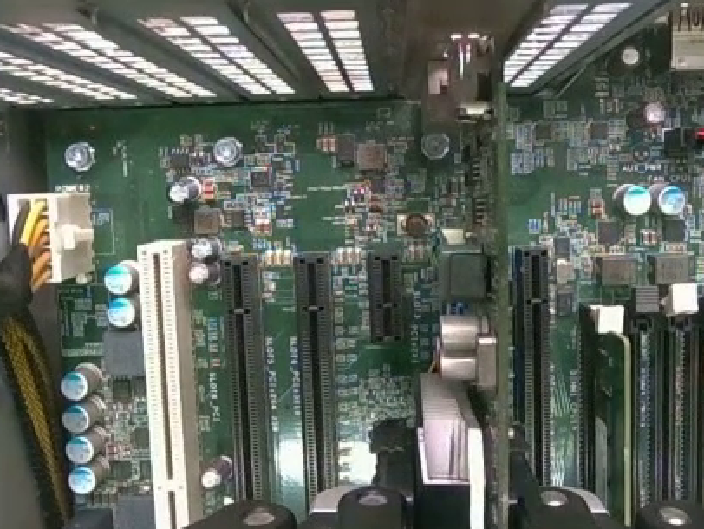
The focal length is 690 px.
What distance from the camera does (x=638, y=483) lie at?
0.195 metres

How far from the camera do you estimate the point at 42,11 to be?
95mm

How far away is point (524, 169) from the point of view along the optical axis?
0.190 metres

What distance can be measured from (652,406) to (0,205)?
189 millimetres

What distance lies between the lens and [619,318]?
0.573 ft

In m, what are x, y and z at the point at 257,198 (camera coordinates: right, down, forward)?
(-0.026, -0.019, 0.196)

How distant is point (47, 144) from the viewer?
19.8 cm

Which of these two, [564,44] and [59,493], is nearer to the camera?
[564,44]

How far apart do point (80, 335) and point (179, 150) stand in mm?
60

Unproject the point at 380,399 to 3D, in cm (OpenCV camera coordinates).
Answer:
(0.9, 3.9, 19.9)

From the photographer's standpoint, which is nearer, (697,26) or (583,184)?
(697,26)

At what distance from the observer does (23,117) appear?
0.193 meters

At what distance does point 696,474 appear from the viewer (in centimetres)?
19.3

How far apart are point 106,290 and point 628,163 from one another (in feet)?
0.501

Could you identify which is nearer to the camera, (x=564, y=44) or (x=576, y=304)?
(x=564, y=44)

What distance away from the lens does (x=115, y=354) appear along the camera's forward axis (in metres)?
0.199

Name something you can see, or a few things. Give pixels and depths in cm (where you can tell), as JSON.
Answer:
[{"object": "motherboard", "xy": [328, 181], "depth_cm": 19.4}, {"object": "card", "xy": [460, 339]}]
